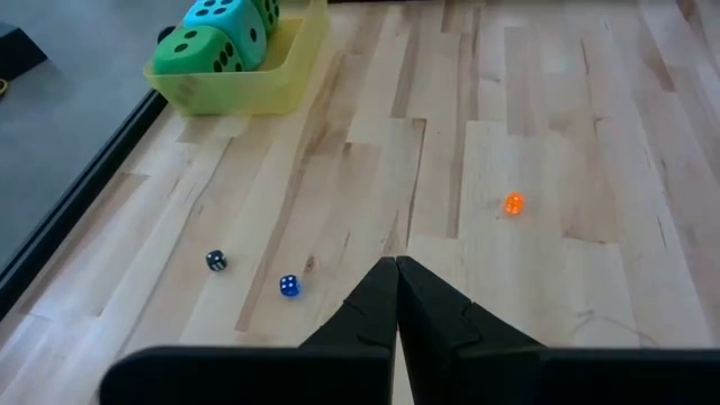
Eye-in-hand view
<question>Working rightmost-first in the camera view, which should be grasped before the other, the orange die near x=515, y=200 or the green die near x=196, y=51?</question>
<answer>The orange die</answer>
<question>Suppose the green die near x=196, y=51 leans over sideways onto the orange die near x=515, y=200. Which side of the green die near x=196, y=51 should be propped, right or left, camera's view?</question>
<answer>Right</answer>
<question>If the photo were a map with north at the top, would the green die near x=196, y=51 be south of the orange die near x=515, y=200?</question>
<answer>No</answer>
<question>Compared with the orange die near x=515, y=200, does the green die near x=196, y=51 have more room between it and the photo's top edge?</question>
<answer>No</answer>
